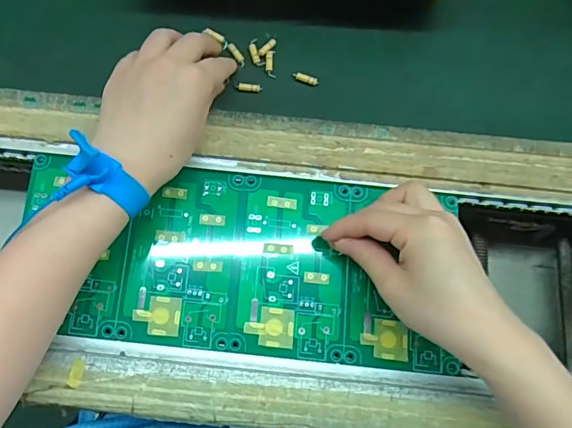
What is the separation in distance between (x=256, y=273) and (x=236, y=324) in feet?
0.134

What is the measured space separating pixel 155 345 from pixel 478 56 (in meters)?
0.346

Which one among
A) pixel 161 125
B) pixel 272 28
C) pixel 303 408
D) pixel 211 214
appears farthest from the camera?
pixel 272 28

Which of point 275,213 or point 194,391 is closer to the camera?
point 194,391

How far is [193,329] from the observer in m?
0.327

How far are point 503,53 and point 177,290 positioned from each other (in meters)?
0.328

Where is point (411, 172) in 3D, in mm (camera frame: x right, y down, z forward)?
(94, -32, 372)

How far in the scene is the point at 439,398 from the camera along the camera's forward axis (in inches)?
13.19

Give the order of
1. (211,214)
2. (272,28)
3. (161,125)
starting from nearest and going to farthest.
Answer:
1. (161,125)
2. (211,214)
3. (272,28)

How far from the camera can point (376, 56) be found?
1.282 ft

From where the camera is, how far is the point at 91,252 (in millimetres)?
271

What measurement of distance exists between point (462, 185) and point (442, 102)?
0.223 ft

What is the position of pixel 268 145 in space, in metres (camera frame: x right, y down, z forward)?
(-0.016, -0.054, 0.357)

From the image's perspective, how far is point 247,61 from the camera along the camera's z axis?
37.2 cm

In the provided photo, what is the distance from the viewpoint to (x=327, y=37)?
389 mm

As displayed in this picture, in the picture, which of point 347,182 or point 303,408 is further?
point 347,182

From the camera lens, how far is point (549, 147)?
39.1 centimetres

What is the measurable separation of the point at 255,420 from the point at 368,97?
262 mm

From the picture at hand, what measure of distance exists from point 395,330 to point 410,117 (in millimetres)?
167

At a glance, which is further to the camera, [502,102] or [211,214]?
[502,102]

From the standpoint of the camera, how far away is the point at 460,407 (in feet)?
1.103

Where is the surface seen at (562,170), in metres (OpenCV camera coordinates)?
(0.212, -0.033, 0.391)

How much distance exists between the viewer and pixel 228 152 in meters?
0.352
